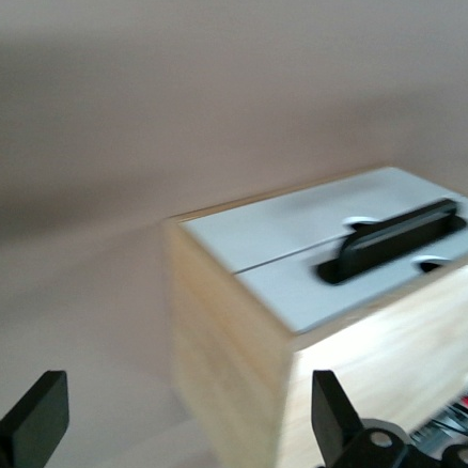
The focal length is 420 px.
Which vertical way does the arm shift, in its camera's picture, to aim straight at the handle?
(A) down (B) up
Answer:
B
Identify whether the handle is left or right of the gripper in the image.
(A) left (B) right
Answer:
B
Ignoring left-right and up-down, how far ahead of the fingers along the approach axis is the handle?
(A) 210 millimeters (B) 364 millimeters
Answer:
A
